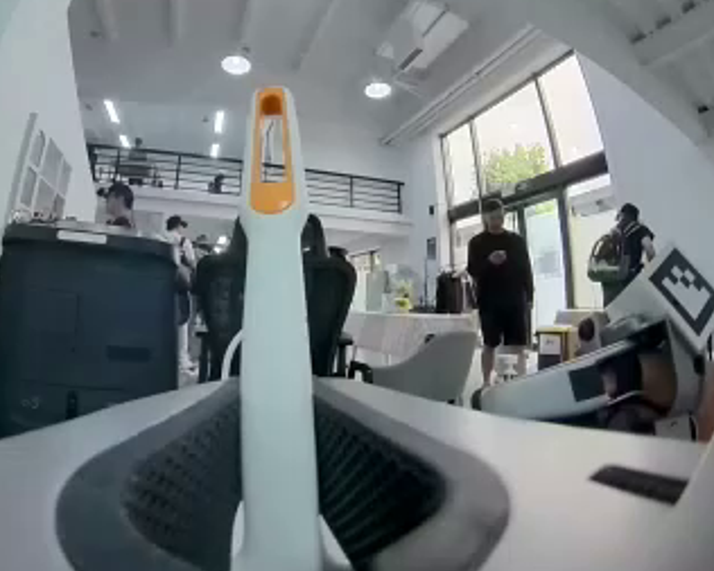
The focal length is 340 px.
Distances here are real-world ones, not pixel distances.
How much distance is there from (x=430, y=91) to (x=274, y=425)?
652.3cm

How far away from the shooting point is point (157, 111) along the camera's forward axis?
4.826 m

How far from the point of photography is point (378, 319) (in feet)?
10.388

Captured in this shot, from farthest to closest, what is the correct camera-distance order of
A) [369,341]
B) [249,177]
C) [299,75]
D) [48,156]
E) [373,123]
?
[373,123] > [299,75] > [369,341] > [48,156] > [249,177]

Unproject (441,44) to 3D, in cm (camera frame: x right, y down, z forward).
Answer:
(154.5, -372.3, 467.2)

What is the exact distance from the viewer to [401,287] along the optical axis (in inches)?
160.63

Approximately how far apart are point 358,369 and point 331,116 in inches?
235.17

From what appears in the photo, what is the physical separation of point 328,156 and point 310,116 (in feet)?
2.844

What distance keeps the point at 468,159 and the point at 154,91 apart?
5.838 m

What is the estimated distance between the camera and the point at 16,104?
48.1 cm

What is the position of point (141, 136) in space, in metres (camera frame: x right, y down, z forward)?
(-3.833, -2.631, 4.901)

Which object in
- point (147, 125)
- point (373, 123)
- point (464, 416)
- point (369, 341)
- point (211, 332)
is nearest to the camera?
point (464, 416)

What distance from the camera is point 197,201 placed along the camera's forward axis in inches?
214.53

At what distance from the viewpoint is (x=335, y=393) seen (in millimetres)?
104

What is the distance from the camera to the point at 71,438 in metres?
0.056

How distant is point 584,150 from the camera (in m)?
4.291

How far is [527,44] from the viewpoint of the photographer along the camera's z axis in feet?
13.366

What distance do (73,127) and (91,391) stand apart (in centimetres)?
292.3

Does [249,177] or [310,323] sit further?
[310,323]

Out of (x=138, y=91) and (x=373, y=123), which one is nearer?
(x=138, y=91)

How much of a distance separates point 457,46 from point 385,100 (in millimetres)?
1884

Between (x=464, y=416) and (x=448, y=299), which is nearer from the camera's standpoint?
(x=464, y=416)

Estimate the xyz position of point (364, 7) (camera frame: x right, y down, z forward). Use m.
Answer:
(0.336, -4.079, 4.121)
